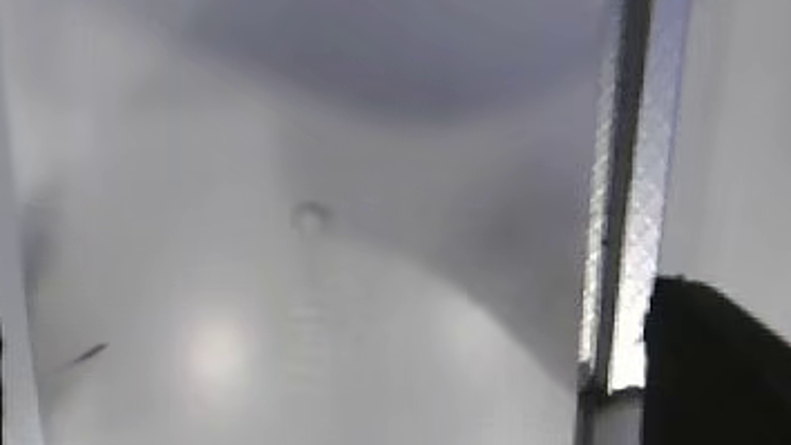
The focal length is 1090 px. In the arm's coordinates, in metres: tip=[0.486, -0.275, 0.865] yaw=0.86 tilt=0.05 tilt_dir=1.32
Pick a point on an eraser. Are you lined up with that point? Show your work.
Eraser: at (293, 144)
Going straight down, the gripper lands at: (315, 328)
Offset right in the image ≈ -0.002 m
Offset up in the image ≈ 0.022 m
Image right, in the arm's axes = (cos(yaw), sin(yaw)) = (cos(0.86), sin(0.86)) = (0.652, 0.758)
Image up, in the arm's axes = (-sin(yaw), cos(yaw)) = (-0.758, 0.652)
Move = offset right × image right + offset up × image up = -0.002 × (0.652, 0.758) + 0.022 × (-0.758, 0.652) = (-0.018, 0.013) m
New position = tip + move = (0.486, -0.275) + (-0.018, 0.013) = (0.468, -0.262) m
Length of the move = √((-0.018)² + 0.013²) = 0.022 m
Lined up (within 0.02 m)? 0.022 ≥ 0.02, so no
